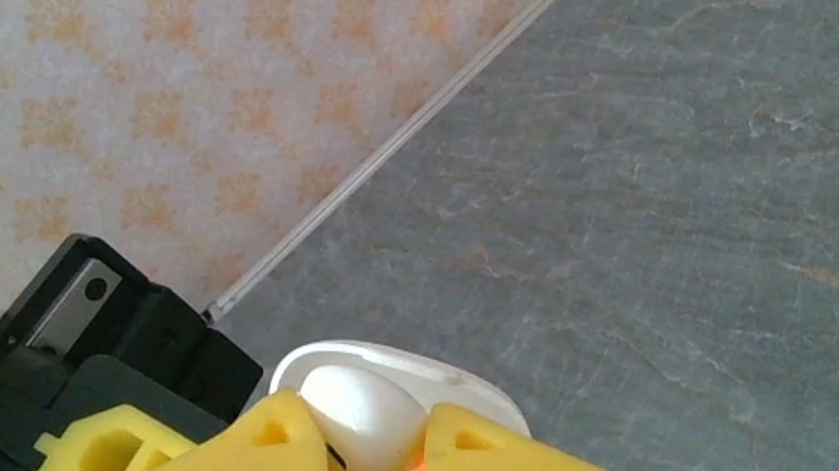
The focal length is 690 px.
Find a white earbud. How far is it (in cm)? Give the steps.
Position in the image: (370, 420)
Opposite edges: (326, 438), (416, 402)
Size in pixels = √((416 - 326)² + (438 - 402)²) = 97 px
Actual size ≈ 1.2 cm
Distance from the camera = focal length · actual size / size in pixels = 690 · 1.2 / 97 = 8.5 cm
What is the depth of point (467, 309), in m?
0.528
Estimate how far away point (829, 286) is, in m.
0.405
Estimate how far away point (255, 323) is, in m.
0.640
